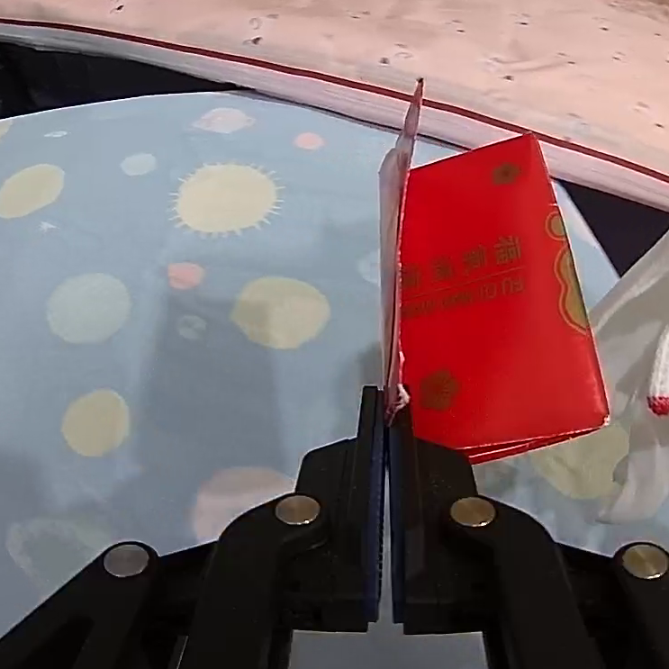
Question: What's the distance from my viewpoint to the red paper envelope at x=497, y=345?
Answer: 12.9 centimetres

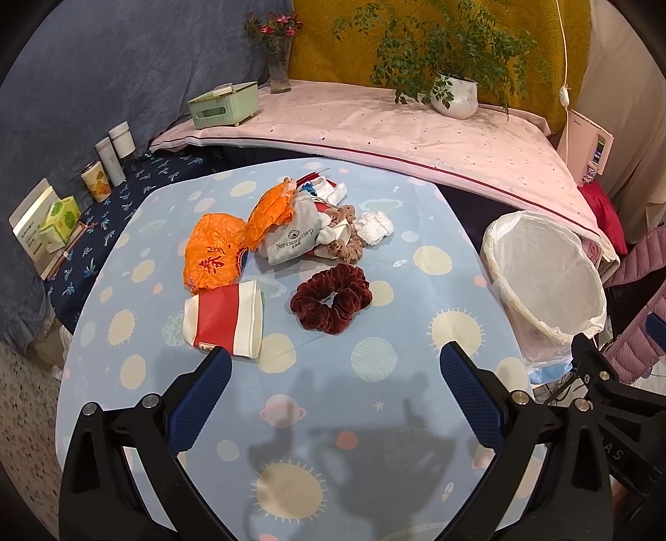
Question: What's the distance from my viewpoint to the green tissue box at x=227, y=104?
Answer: 55.1 centimetres

